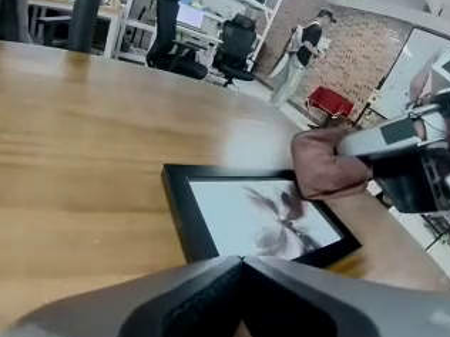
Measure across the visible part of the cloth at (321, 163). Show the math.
True span ~ 6.2 cm
Endpoints: (293, 169), (353, 157)
Span in pixels = sqrt((353 - 293)**2 + (169 - 157)**2) = 61 px
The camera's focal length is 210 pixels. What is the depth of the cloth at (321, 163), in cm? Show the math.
Depth = focal length * true span / span in pixels = 210 * 6.2 / 61 = 21.3 cm
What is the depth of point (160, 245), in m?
0.12
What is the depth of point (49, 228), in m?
0.10
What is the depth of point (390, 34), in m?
2.67
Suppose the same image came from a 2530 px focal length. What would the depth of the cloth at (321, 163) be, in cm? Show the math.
Depth = focal length * true span / span in pixels = 2530 * 6.2 / 61 = 257.1 cm
